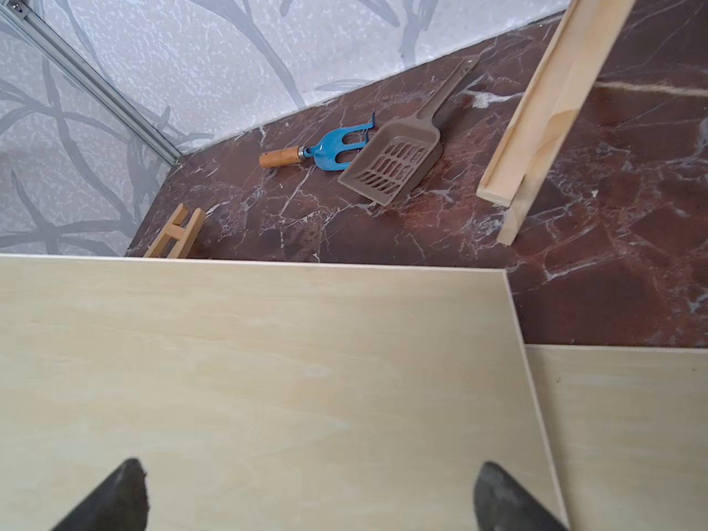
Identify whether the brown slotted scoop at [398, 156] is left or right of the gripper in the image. right
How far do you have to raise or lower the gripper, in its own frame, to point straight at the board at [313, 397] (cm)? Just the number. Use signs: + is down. 9.4
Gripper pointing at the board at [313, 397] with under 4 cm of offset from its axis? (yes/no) no
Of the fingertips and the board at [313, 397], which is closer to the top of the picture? the board at [313, 397]
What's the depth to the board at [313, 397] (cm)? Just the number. 24.3
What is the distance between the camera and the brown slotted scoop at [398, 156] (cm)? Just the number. 43.9
